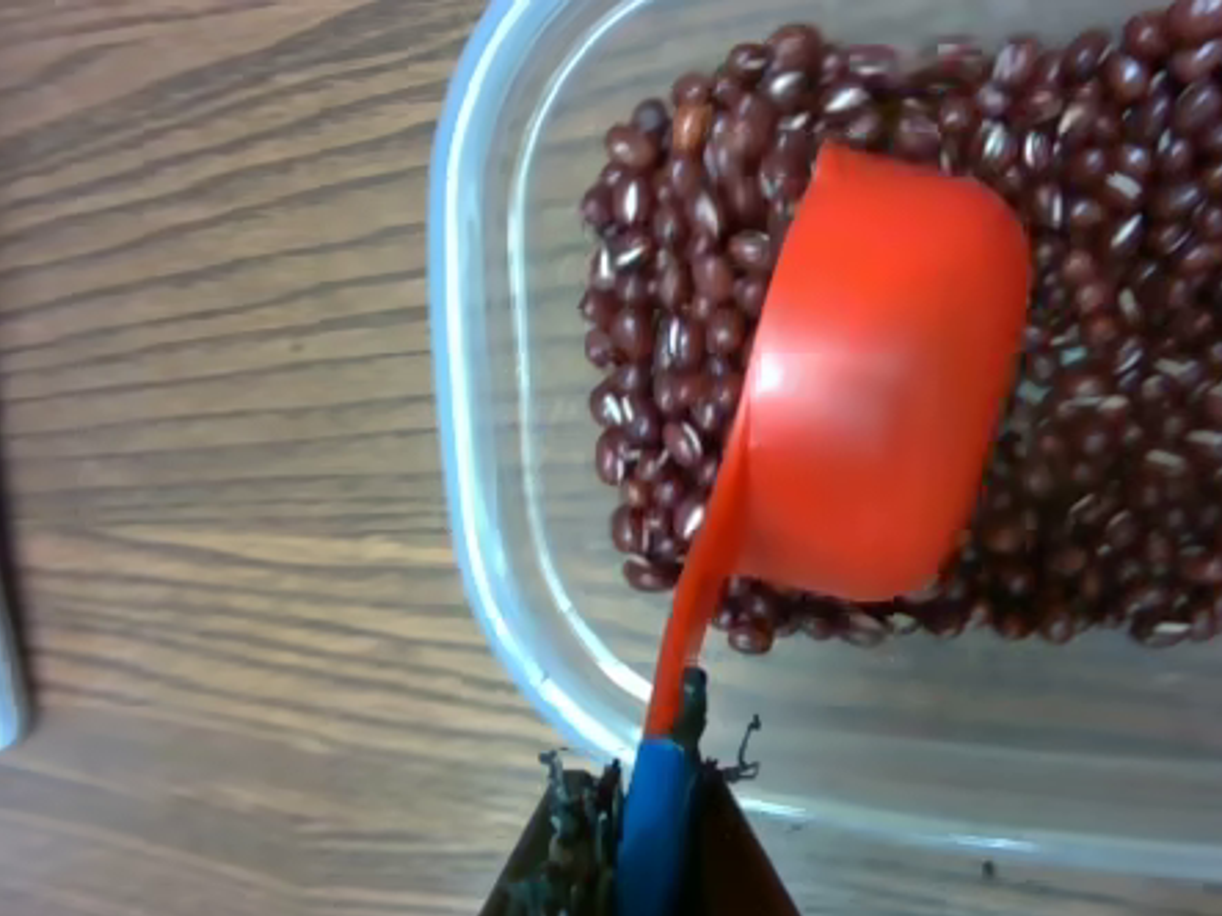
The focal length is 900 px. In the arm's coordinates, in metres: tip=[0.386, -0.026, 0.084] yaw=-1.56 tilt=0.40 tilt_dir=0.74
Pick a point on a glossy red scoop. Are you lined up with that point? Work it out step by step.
Glossy red scoop: at (881, 373)
Spot straight below the gripper: (790, 606)
Offset right in the image ≈ 0.020 m
Offset up in the image ≈ 0.048 m
Image right, in the arm's axes = (cos(yaw), sin(yaw)) = (cos(-1.56), sin(-1.56)) = (0.011, -1.000)
Image up, in the arm's axes = (-sin(yaw), cos(yaw)) = (1.000, 0.011)
Move = offset right × image right + offset up × image up = 0.020 × (0.011, -1.000) + 0.048 × (1.000, 0.011) = (0.048, -0.019) m
Target = tip + move = (0.386, -0.026) + (0.048, -0.019) = (0.434, -0.045) m
Distance to move = √(0.048² + (-0.019)²) = 0.052 m
Lined up (within 0.02 m)? 0.052 ≥ 0.02, so no
